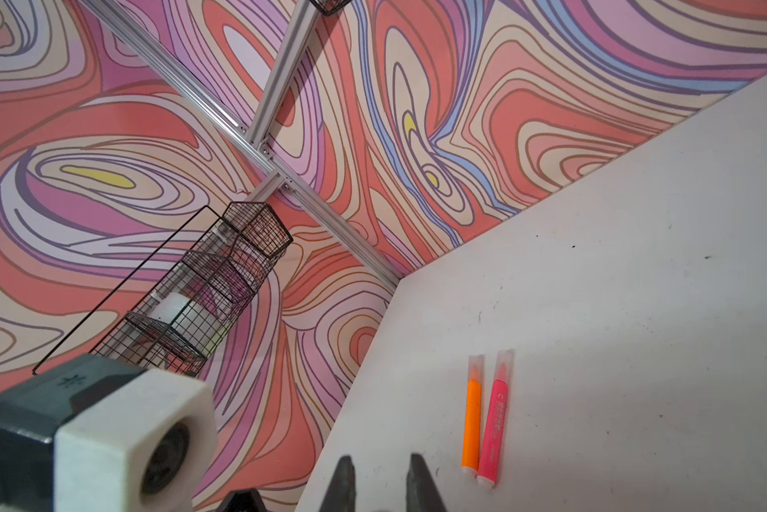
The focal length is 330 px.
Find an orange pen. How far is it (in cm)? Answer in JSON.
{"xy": [476, 362], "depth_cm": 41.4}
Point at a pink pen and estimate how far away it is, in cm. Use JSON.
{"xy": [506, 355], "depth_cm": 38.7}
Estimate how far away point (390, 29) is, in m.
0.496
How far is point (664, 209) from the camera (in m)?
0.340
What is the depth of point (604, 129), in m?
0.469
